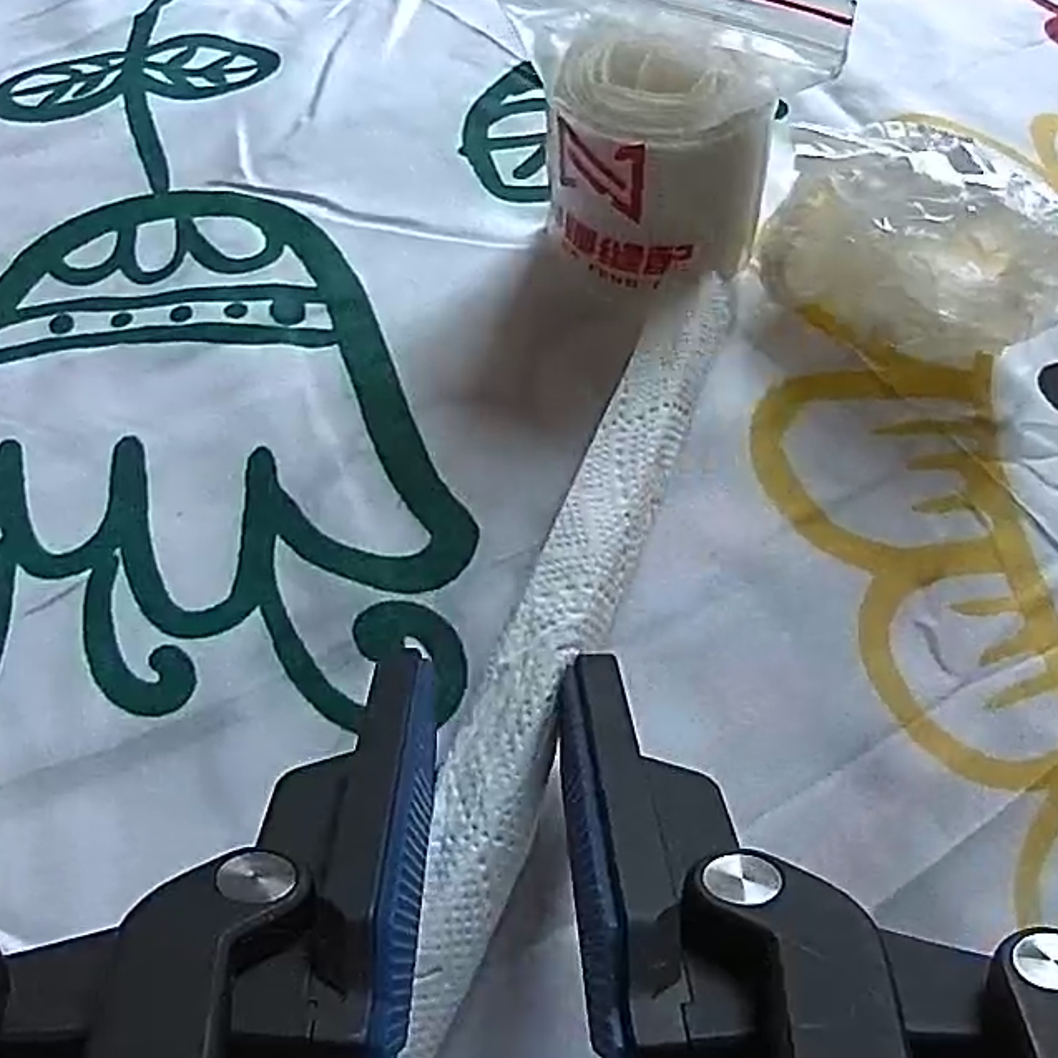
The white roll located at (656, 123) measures 3.6 cm across.
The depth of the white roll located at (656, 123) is 15.3 cm.
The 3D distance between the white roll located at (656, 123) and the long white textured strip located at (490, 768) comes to 9.8 cm.
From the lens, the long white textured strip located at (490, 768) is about 11.7 cm away.
